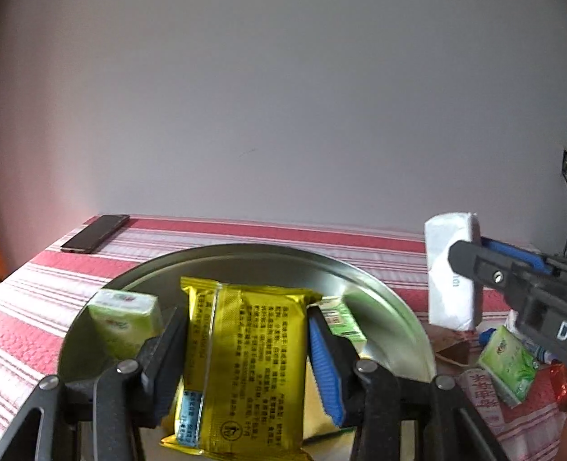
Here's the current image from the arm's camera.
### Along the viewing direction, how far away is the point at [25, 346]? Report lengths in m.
Roughly 0.172 m.

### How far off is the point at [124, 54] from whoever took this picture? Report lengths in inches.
It's roughly 15.8 in from the lens.

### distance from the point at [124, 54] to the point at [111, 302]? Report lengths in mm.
They're about 508 mm apart.

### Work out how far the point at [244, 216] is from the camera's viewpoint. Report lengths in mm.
Around 534 mm.

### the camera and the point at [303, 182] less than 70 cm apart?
Yes.

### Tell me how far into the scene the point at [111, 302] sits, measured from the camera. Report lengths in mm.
Depth: 163 mm.

